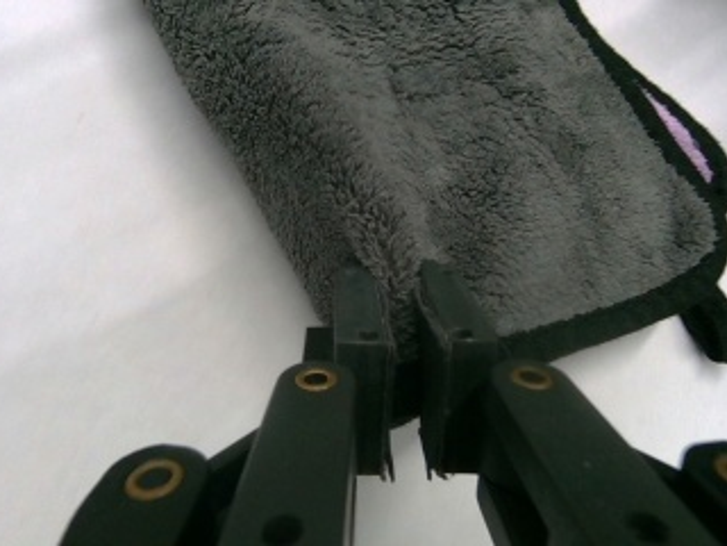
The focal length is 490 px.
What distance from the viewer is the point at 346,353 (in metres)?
0.07

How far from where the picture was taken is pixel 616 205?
133mm

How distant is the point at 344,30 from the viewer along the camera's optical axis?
141 millimetres

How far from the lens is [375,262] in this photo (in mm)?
97

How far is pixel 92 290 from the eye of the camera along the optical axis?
121mm

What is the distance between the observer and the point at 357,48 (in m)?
0.13

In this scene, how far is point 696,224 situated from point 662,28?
5.84 inches

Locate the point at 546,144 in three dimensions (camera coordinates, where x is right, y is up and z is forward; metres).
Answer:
(0.050, 0.036, 0.138)

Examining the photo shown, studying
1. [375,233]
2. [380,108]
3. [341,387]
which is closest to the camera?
[341,387]

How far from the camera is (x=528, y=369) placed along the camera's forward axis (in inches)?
2.81

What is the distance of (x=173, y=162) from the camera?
14.0cm

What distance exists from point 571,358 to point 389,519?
0.244 ft

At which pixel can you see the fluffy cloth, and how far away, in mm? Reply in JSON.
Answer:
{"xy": [473, 146], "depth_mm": 132}

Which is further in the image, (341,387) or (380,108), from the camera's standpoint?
(380,108)

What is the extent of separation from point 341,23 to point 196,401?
0.11m

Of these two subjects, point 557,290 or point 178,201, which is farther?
point 178,201

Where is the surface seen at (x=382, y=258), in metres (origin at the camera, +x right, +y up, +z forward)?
(0.004, 0.003, 0.097)
